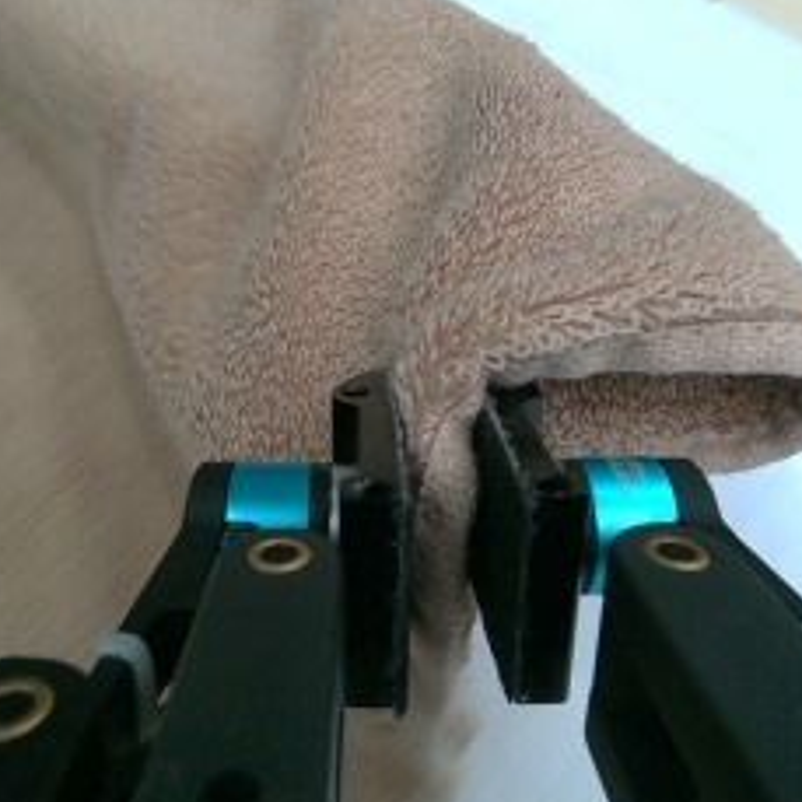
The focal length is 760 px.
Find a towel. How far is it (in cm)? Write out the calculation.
Position in the image: (379, 204)
Edge pixels: (140, 360), (581, 94)
Span in the image = √((581 - 140)² + (360 - 94)²) = 515 px
True span ≈ 10.2 cm
Distance = focal length × true span / span in the image = 760 × 10.2 / 515 = 15.1 cm
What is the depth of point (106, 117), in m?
0.19
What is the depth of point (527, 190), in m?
0.12
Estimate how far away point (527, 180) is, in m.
0.12
